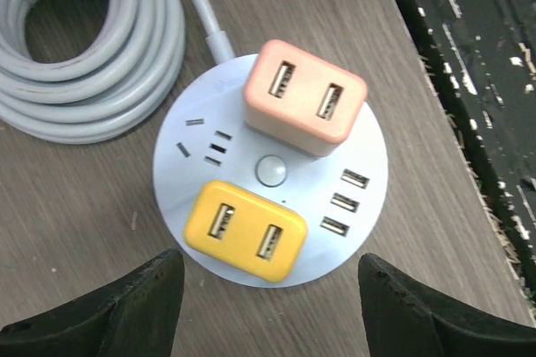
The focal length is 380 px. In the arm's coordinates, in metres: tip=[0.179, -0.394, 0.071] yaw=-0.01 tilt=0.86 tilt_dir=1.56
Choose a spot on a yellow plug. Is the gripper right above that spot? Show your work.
Yellow plug: pixel (244, 230)
Going straight down, the gripper lands at: (269, 258)
Error right in the picture: about -0.008 m
Error up in the picture: about 0.012 m
Picture right, in the arm's axes = (cos(yaw), sin(yaw)) = (cos(-0.01), sin(-0.01)) = (1.000, -0.010)
Picture up, in the arm's axes = (-sin(yaw), cos(yaw)) = (0.010, 1.000)
Move = error right * picture right + error up * picture up = -0.008 * (1.000, -0.010) + 0.012 * (0.010, 1.000) = (-0.008, 0.012) m
Goal = tip + move = (0.179, -0.394) + (-0.008, 0.012) = (0.171, -0.382) m
Length of the move = sqrt((-0.008)^2 + 0.012^2) = 0.014 m
Lined up (within 0.02 m)? 0.014 < 0.02, so yes
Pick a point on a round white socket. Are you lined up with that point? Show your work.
Round white socket: pixel (332, 188)
Going straight down, the gripper lands at: (269, 258)
Error right in the picture: about 0.029 m
Error up in the picture: about 0.028 m
Picture right, in the arm's axes = (cos(yaw), sin(yaw)) = (cos(-0.01), sin(-0.01)) = (1.000, -0.010)
Picture up, in the arm's axes = (-sin(yaw), cos(yaw)) = (0.010, 1.000)
Move = error right * picture right + error up * picture up = 0.029 * (1.000, -0.010) + 0.028 * (0.010, 1.000) = (0.029, 0.028) m
Goal = tip + move = (0.179, -0.394) + (0.029, 0.028) = (0.208, -0.366) m
Length of the move = sqrt(0.029^2 + 0.028^2) = 0.040 m
Lined up (within 0.02 m)? 0.040 >= 0.02, so no
